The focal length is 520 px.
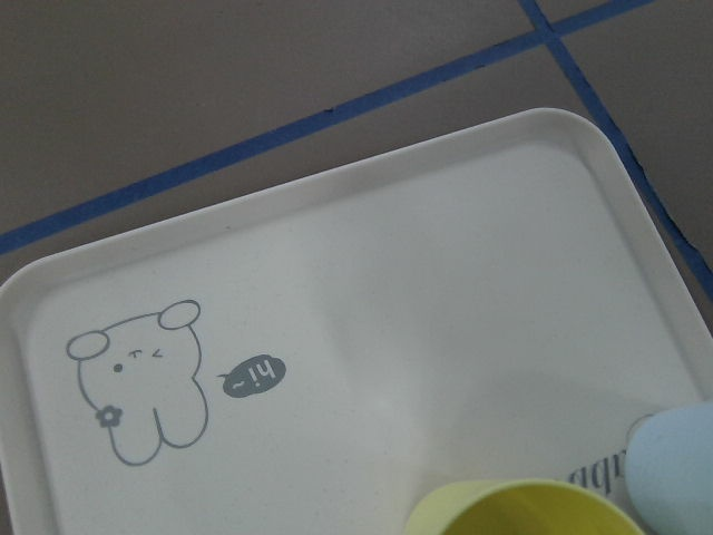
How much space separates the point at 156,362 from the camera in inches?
9.13

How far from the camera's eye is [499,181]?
0.27 m

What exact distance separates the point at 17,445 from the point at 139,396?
51 mm

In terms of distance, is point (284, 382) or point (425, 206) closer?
point (284, 382)

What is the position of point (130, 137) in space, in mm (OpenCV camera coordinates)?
(-114, -67, 261)

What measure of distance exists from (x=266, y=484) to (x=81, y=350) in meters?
0.10

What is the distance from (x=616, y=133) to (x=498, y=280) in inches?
4.32

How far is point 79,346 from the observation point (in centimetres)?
23.1

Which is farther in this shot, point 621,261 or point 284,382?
point 621,261

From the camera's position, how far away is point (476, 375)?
0.24 meters

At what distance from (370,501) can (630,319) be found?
5.92 inches

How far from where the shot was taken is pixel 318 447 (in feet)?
0.75

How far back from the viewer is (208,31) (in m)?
0.28

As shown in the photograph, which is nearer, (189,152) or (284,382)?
(284,382)

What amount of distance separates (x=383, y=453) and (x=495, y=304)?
8.7cm

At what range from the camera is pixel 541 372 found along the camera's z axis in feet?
0.80

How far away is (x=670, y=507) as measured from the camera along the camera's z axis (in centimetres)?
19.8

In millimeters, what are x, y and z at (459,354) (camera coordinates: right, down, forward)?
(48, 40, 242)

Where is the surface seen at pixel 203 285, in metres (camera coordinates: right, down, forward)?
(-0.072, 0.007, 0.242)

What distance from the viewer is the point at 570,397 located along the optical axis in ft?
0.79

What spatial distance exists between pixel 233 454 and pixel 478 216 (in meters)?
0.16
